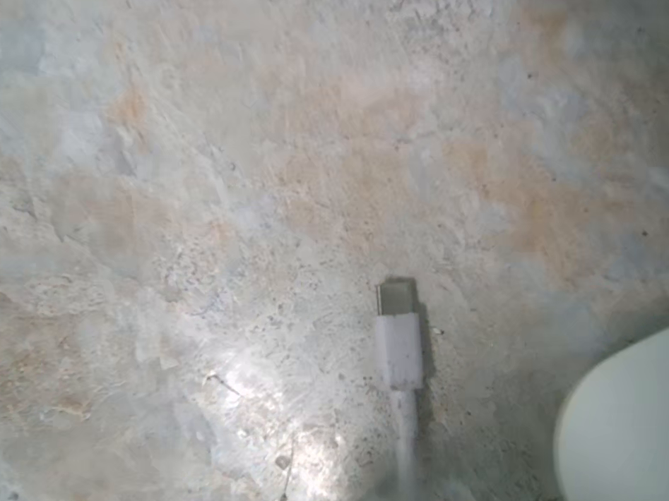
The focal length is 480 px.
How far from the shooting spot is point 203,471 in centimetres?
12.3

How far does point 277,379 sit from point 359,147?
0.187ft

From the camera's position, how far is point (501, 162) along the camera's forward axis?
0.109 metres

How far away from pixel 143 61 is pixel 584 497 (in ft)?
0.450

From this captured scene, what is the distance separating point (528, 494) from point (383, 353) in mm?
45

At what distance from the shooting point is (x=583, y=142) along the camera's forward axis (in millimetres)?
106

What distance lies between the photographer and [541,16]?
108mm

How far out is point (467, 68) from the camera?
11.2cm

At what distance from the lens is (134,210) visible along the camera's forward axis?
0.426 feet

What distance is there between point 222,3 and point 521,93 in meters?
0.075

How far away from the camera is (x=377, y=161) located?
4.55 inches

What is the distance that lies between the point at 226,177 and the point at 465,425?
0.082 meters

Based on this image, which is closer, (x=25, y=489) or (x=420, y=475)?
(x=420, y=475)

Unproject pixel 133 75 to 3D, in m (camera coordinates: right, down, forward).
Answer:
(-0.052, -0.042, 0.131)

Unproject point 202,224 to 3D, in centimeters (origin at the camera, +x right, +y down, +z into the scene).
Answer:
(-3.4, -0.6, 12.5)

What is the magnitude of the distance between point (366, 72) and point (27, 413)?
0.127 meters

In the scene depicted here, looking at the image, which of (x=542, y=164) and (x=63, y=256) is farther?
(x=63, y=256)

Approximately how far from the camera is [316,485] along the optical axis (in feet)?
0.379

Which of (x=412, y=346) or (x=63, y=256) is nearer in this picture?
(x=412, y=346)

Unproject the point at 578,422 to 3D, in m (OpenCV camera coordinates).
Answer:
(0.045, 0.030, 0.083)

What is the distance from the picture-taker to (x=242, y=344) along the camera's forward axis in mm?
121
